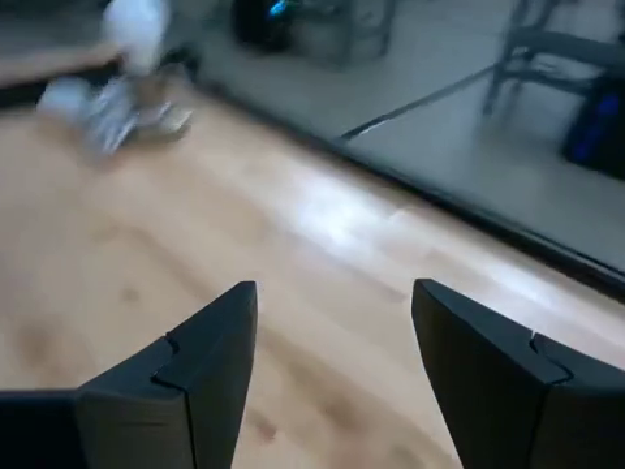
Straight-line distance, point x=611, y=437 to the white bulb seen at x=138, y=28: 0.52 m.
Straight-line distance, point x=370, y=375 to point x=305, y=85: 2.94 m.
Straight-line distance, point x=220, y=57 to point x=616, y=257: 2.90 m.
